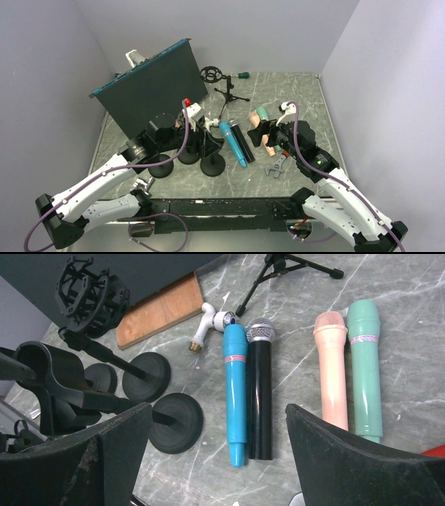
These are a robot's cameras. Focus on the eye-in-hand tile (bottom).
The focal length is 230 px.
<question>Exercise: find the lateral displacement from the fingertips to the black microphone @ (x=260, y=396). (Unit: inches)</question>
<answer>right by 2.2 inches</answer>
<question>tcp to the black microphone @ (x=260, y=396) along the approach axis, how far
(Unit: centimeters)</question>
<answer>approximately 12.4 centimeters</answer>
